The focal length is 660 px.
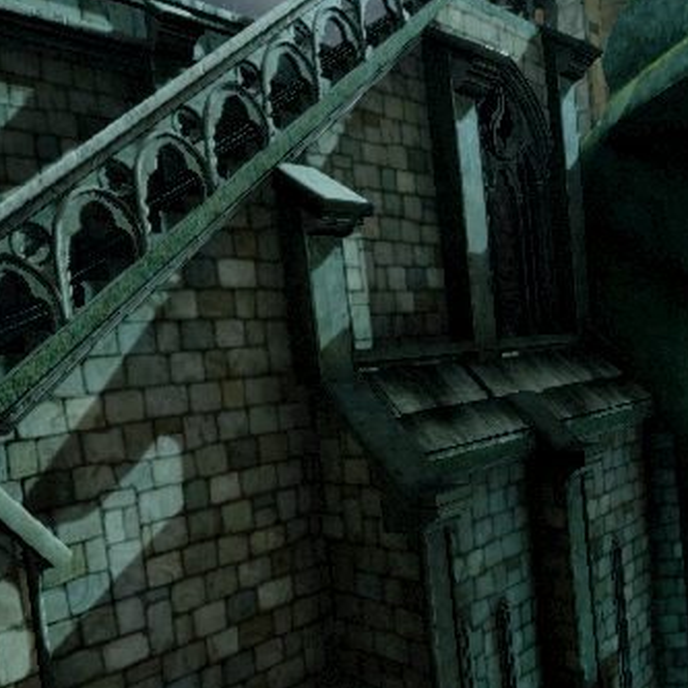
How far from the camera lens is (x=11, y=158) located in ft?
27.2

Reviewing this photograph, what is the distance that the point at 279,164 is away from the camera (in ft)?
26.0

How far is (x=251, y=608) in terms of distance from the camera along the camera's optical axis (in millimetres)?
6976

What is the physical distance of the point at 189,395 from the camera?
267 inches

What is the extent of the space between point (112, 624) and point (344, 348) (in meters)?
3.97

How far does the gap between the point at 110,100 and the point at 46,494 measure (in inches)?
239

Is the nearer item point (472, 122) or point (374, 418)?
point (374, 418)

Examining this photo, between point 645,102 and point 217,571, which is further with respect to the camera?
point 645,102

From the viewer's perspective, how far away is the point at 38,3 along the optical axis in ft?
28.3

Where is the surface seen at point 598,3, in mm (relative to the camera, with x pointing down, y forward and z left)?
(-7246, 16148, -5422)

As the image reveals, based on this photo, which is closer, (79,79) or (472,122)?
(79,79)

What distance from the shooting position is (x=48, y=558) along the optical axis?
4798mm

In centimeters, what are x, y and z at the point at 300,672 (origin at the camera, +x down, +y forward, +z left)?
(390, 735, 52)

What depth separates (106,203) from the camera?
6.35 meters

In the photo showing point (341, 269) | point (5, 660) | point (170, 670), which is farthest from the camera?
point (341, 269)

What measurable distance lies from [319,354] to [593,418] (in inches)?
203

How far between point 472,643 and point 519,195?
7377 mm

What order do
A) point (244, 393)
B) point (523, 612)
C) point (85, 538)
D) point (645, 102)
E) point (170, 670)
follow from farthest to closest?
point (645, 102)
point (523, 612)
point (244, 393)
point (170, 670)
point (85, 538)

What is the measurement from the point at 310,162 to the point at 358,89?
1314 mm

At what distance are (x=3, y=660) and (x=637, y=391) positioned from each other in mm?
10698

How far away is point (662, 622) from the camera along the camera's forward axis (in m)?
11.9

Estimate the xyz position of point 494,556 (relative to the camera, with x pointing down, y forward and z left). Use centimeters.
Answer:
(284, 861, -196)

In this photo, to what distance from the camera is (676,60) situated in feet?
30.6
